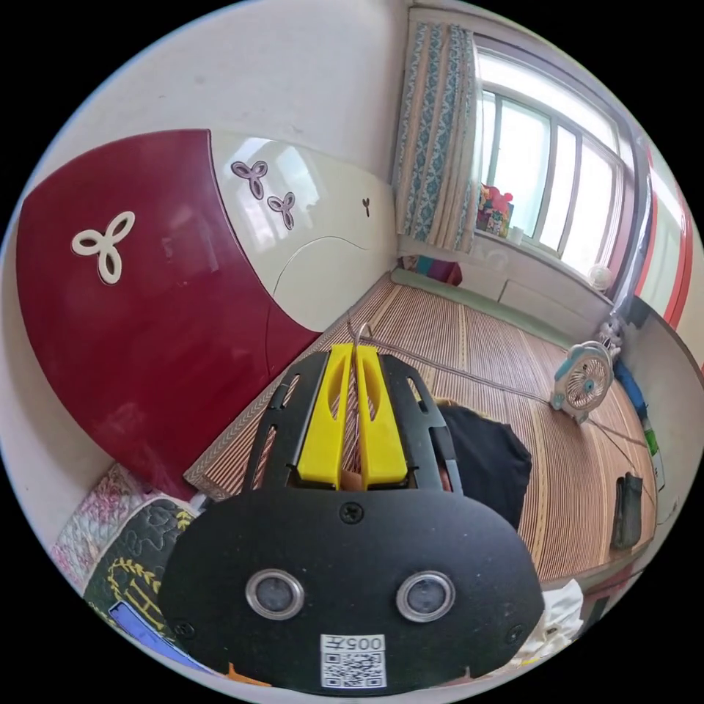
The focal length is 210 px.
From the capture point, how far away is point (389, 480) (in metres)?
0.062

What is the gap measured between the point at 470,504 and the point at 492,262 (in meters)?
1.979

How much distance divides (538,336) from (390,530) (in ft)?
6.165

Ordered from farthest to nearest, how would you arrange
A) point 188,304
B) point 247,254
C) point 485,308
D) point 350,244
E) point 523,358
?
point 485,308 → point 523,358 → point 350,244 → point 247,254 → point 188,304

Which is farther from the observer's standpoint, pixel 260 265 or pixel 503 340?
pixel 503 340

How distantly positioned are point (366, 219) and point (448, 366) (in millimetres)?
828

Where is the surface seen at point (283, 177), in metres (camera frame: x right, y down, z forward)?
(-0.184, -0.458, 0.390)

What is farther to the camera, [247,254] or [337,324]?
[337,324]

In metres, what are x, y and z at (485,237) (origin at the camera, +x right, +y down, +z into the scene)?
(1.078, -0.991, 1.349)

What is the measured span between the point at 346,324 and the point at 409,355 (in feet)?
1.026

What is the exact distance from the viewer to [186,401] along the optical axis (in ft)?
1.021

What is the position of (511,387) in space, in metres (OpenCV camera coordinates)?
(0.721, 0.142, 0.789)

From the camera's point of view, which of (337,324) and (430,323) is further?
(430,323)

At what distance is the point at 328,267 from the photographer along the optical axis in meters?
0.703

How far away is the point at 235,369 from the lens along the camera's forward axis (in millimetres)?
419

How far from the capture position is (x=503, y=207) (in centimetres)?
122.5

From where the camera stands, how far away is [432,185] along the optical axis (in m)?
1.211

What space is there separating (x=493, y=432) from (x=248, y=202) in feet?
2.428

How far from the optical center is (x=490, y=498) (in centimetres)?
28.3

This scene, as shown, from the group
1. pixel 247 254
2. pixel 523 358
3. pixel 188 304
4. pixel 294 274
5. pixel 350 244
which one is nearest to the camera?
pixel 188 304

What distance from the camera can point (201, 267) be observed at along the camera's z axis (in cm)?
28.1

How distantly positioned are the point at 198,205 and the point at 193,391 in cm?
33.9

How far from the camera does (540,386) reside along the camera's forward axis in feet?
2.651
